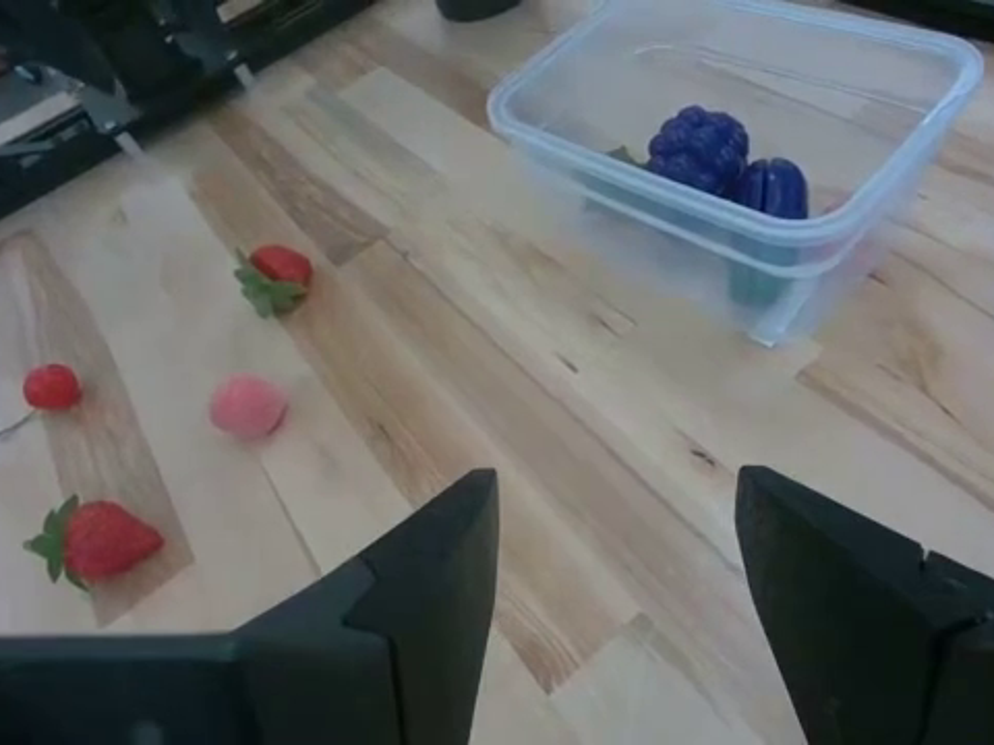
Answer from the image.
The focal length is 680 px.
[request] Do I correct left or right to get aligned with the strawberry @ (94, 539)?
[reply] left
[request] How far away from the viewer does the strawberry @ (94, 539) sit in centimeters? Number only.
[reply] 28.3
